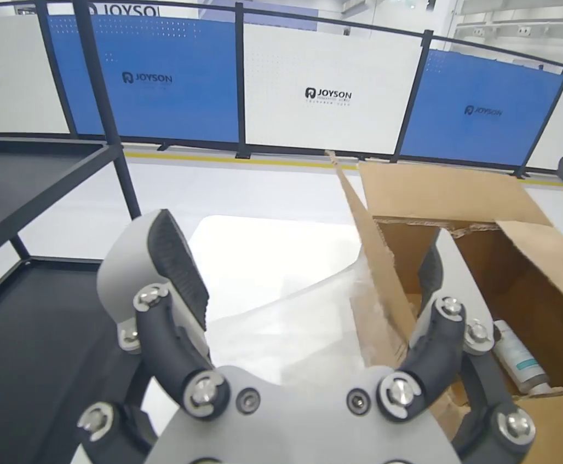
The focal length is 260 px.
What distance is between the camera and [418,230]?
1.161 feet

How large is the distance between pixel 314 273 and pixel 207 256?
0.20m

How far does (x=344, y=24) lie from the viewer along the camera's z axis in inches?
72.83

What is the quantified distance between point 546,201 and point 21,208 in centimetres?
333.4

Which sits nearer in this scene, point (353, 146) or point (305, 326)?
point (305, 326)

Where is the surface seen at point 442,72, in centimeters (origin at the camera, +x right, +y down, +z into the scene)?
(135.9, -136.0, 199.9)

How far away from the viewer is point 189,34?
1896mm

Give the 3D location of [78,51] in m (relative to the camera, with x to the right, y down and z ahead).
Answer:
(-1.540, -1.355, 1.912)

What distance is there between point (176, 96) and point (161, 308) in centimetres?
253.6

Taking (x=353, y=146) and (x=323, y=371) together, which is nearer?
(x=323, y=371)

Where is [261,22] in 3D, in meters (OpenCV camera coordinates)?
(-0.161, -1.587, 1.872)

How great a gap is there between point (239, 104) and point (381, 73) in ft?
4.00

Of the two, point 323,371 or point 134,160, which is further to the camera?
point 134,160

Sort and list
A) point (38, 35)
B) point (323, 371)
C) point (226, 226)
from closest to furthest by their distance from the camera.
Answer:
point (323, 371) → point (226, 226) → point (38, 35)

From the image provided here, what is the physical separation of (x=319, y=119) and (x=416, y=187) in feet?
6.91

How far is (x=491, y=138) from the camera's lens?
2.31 m

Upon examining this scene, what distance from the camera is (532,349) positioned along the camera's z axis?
355mm

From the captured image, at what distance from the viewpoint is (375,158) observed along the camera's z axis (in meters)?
2.48

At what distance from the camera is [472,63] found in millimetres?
1939

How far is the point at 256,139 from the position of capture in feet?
7.85

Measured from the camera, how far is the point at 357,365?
352mm

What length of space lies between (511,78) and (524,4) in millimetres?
3223

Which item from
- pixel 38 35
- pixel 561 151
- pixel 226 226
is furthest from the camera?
pixel 561 151
